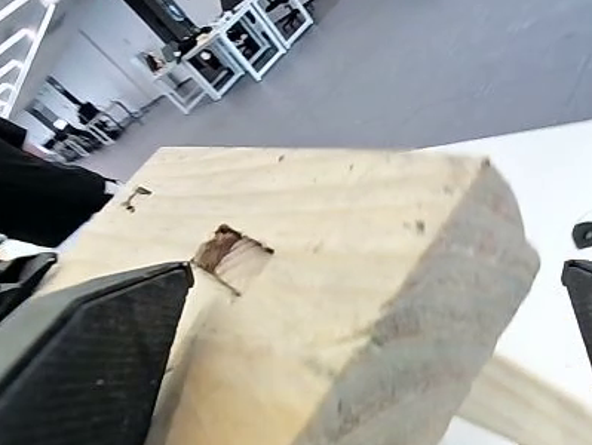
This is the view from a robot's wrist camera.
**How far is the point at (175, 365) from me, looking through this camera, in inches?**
3.8 in.

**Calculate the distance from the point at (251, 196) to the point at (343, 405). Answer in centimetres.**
7.3 cm.

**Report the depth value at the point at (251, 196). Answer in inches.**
5.1 in.

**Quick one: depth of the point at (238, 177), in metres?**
0.143 m.

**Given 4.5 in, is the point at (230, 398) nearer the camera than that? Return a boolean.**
True

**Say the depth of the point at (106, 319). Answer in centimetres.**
7.4 cm.

